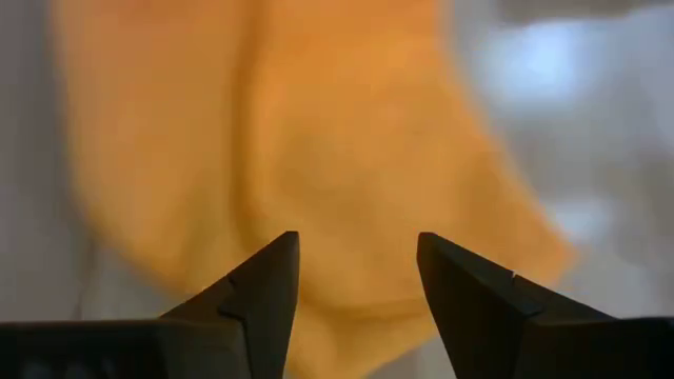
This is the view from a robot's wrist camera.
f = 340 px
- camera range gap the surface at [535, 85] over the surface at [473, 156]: 0.032 m
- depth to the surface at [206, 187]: 0.149 m
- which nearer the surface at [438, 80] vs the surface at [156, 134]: the surface at [156, 134]
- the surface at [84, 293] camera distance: 0.129 m
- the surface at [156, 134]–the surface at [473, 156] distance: 0.166 m
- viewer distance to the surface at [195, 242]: 0.143 m
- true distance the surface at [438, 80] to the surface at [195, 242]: 0.160 m
